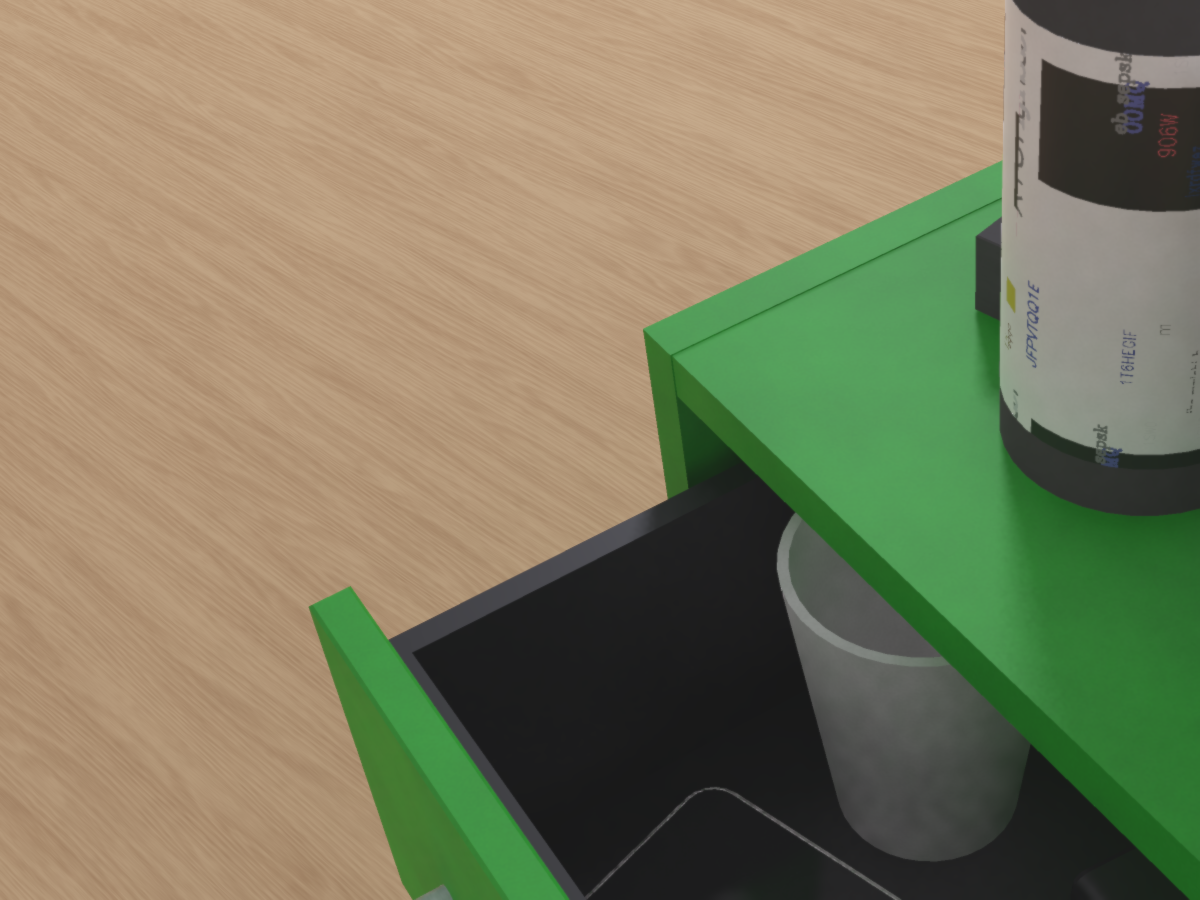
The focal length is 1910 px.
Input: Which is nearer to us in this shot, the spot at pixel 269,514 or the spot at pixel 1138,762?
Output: the spot at pixel 1138,762
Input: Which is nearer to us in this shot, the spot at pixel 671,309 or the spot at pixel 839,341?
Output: the spot at pixel 839,341
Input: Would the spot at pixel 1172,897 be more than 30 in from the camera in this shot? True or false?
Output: false
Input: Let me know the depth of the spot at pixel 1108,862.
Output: 20.2 in
